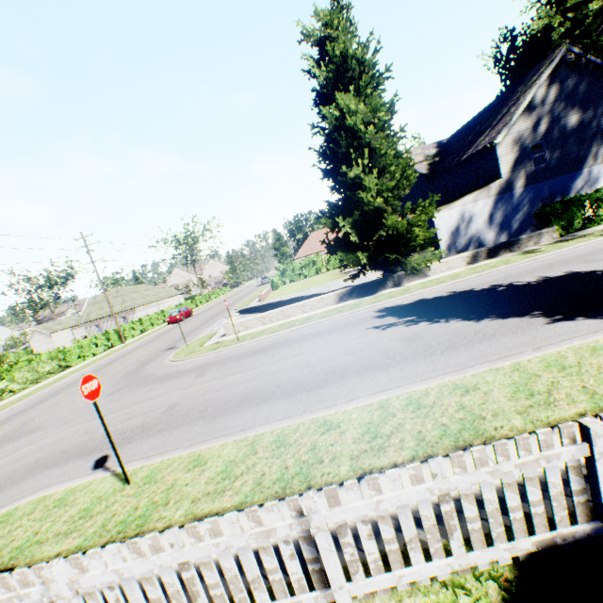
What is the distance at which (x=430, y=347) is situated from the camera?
27.1ft

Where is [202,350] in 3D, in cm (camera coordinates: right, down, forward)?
(-546, 266, 1655)

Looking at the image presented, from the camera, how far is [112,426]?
9.50m

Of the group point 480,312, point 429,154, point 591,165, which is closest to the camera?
point 480,312

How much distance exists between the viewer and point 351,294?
17.9 m

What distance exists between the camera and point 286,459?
17.1 feet

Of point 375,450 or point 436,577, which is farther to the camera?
point 375,450

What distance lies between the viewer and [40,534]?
17.1ft

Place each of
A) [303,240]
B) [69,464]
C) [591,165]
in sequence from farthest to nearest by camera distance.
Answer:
1. [303,240]
2. [591,165]
3. [69,464]

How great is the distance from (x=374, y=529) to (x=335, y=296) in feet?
48.4

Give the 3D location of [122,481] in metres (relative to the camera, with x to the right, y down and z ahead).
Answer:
(-3.61, 3.63, 6.07)

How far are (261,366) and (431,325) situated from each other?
601cm

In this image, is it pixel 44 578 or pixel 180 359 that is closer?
pixel 44 578

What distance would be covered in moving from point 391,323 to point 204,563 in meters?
9.69

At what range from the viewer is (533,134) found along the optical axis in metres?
19.9

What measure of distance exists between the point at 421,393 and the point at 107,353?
29592 millimetres

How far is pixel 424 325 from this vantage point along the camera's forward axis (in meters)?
10.1

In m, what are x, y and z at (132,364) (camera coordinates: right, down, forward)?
(-10.79, 4.00, 19.23)

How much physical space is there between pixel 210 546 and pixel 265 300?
1232 inches

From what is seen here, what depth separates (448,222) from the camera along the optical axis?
20734mm

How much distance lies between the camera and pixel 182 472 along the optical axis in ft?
18.9

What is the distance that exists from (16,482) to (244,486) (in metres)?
7.03

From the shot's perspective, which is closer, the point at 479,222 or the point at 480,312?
the point at 480,312
